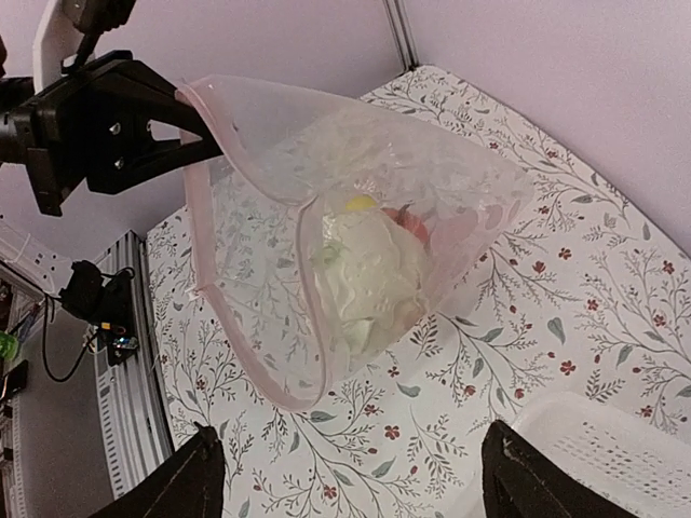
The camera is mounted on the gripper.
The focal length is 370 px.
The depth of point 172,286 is 58.4 centimetres.
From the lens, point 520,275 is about 40.3 centimetres away.
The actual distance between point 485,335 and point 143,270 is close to 62.0 centimetres.
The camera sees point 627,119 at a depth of 34.2 centimetres.
